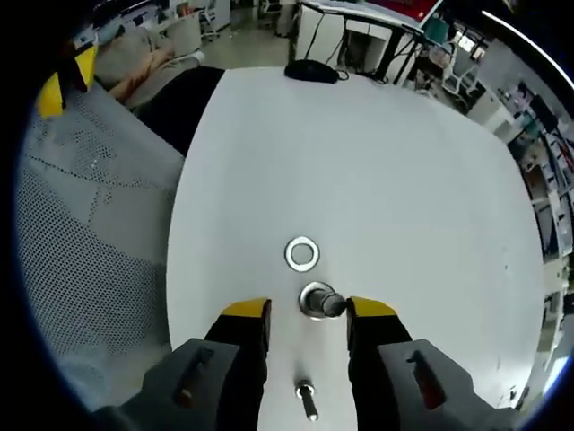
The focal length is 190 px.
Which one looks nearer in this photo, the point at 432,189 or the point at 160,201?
the point at 160,201

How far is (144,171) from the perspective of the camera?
0.565 feet

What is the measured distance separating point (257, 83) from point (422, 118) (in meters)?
0.361

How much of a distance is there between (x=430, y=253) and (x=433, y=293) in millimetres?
55

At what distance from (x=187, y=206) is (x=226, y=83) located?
0.279 metres

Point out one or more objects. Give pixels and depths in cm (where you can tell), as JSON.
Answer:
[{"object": "small bolt", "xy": [306, 399]}, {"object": "dark computer mouse", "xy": [312, 70], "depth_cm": 29.6}, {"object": "grey mesh chair", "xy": [90, 233]}, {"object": "white table", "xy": [403, 180], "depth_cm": 24.5}, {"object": "washer", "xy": [302, 253], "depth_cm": 19.4}, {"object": "threaded stud", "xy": [322, 301]}]

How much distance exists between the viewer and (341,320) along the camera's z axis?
17.2cm

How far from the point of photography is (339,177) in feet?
0.764

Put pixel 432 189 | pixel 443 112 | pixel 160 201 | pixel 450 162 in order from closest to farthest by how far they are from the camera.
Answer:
pixel 160 201 → pixel 432 189 → pixel 450 162 → pixel 443 112

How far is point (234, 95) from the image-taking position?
11.04 inches

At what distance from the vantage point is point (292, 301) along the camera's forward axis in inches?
6.92

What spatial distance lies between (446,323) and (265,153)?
34.6 centimetres

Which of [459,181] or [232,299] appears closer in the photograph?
[232,299]

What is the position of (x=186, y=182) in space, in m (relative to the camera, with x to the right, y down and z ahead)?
(-0.145, -0.043, 0.211)

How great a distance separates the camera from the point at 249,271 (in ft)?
0.598

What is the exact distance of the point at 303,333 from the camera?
16.5 centimetres

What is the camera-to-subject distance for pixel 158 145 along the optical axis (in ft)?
0.591

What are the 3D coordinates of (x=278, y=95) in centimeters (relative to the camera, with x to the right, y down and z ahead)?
(-3.8, -21.2, 28.6)
